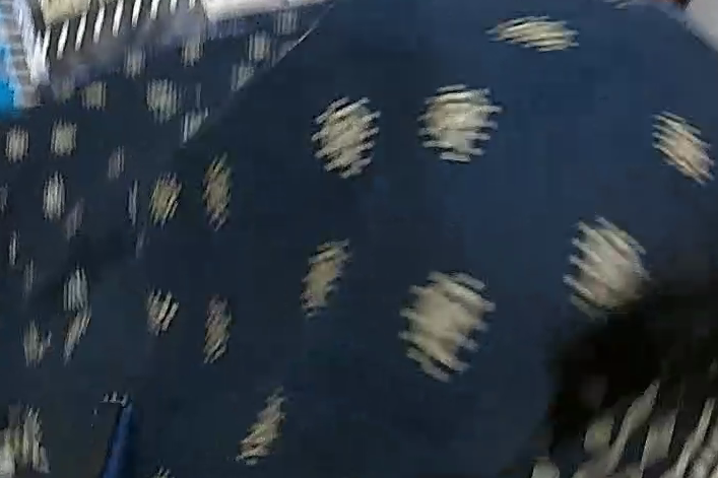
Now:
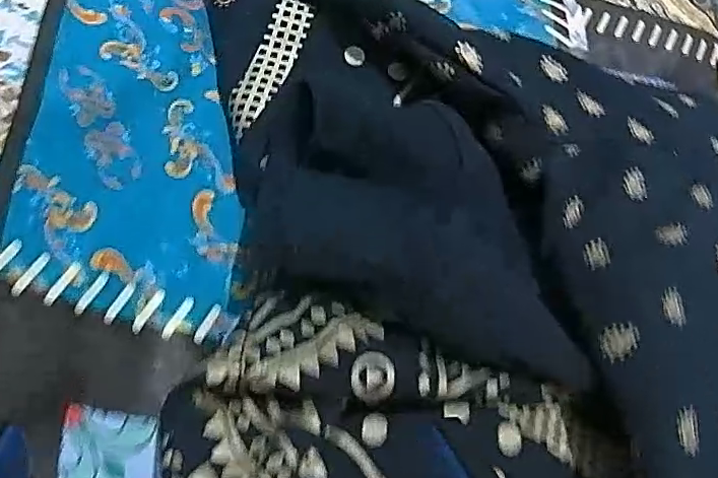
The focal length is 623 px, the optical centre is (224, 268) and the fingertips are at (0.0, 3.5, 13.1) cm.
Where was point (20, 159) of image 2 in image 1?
out of view
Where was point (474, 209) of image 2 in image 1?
out of view
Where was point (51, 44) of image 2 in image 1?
out of view
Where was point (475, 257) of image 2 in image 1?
out of view
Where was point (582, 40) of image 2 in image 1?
[42, 70]
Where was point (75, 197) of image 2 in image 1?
out of view
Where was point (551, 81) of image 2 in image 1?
out of view
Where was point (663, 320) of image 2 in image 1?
[66, 305]
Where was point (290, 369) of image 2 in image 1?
out of view
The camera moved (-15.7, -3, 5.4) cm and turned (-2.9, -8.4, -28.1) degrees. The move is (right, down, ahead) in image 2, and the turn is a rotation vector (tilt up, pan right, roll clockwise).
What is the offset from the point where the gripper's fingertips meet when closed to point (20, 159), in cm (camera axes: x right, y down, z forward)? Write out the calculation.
Same point in image 1: out of view, so can't triangulate
Estimated depth: about 17.6 cm
Right of the camera: about -6.0 cm
Down from the camera: about -3.2 cm
Offset = (right, down, depth) - fingertips = (-6.0, -3.2, 17.6) - (0.0, 3.5, 13.1) = (-6.0, -6.7, 4.5) cm
Is that point where the fingertips would close? no
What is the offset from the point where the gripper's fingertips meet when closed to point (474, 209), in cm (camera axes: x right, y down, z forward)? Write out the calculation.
Same point in image 1: out of view, so can't triangulate
Estimated depth: about 19.5 cm
Right of the camera: about 8.4 cm
Down from the camera: about -2.0 cm
Offset = (right, down, depth) - fingertips = (8.4, -2.0, 19.5) - (0.0, 3.5, 13.1) = (8.4, -5.5, 6.4) cm
Is that point where the fingertips would close? no
